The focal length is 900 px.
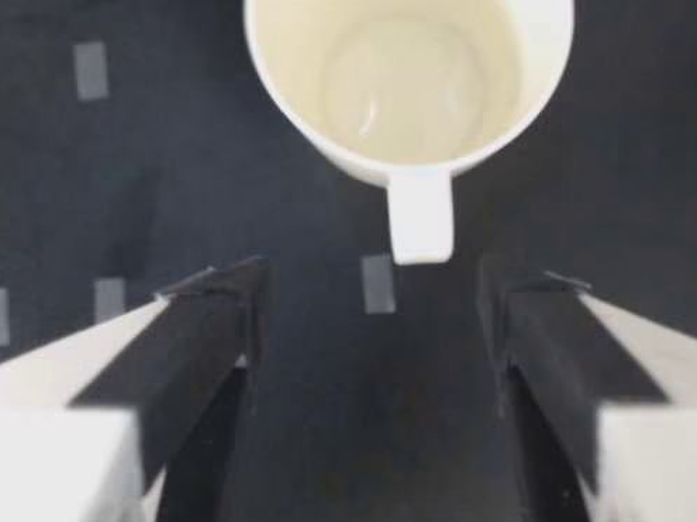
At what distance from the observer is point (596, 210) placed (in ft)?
0.977

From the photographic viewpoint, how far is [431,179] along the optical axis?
0.225 meters

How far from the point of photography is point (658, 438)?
0.210 ft

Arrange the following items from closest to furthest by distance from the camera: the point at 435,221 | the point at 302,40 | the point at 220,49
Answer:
the point at 435,221
the point at 302,40
the point at 220,49

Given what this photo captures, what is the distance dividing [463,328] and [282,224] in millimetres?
70

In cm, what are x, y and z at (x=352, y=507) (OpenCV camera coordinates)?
(0.1, 8.1, 29.1)

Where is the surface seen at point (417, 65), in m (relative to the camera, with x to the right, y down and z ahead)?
(0.023, -0.065, 0.300)

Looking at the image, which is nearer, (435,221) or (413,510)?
(435,221)

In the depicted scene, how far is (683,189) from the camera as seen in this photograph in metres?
0.298

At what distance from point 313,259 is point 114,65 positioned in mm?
94

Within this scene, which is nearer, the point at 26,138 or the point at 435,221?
the point at 435,221

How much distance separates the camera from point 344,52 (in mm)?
302

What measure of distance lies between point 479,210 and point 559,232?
1.09 inches

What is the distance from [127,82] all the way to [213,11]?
0.123 ft

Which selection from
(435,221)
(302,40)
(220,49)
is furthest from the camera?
(220,49)

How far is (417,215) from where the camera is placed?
0.747ft

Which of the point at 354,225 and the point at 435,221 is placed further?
the point at 354,225

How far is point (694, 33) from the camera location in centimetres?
30.2

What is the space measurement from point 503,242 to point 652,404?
232 mm

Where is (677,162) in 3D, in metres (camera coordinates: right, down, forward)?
(0.110, -0.033, 0.298)

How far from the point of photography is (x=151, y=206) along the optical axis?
0.990 feet

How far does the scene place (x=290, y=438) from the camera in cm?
29.4
